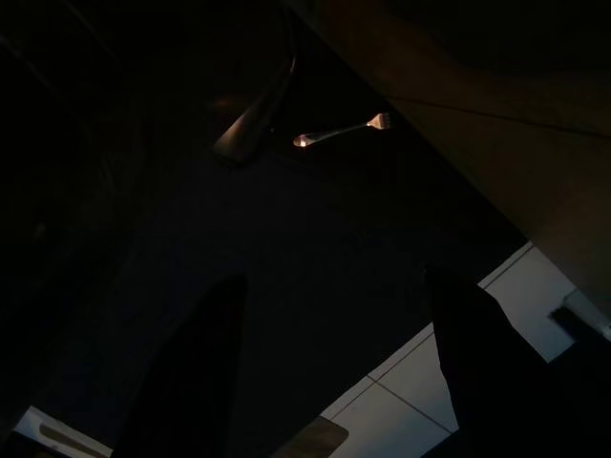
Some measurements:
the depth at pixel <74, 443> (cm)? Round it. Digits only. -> 79
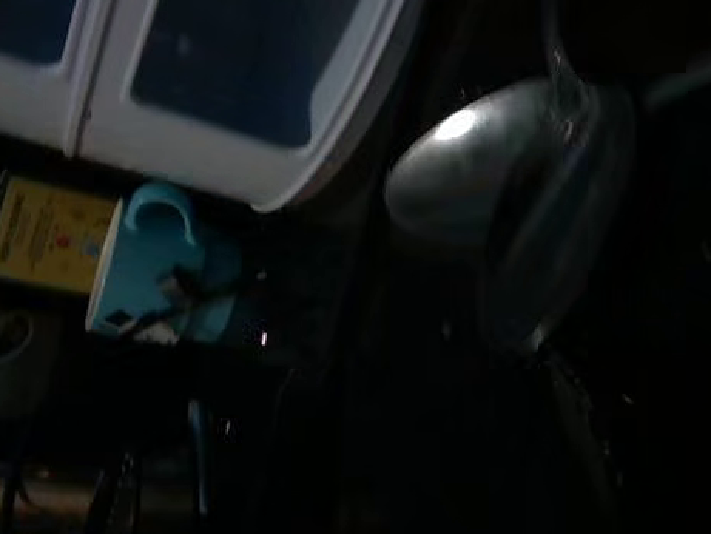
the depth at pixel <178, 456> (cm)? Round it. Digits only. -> 39
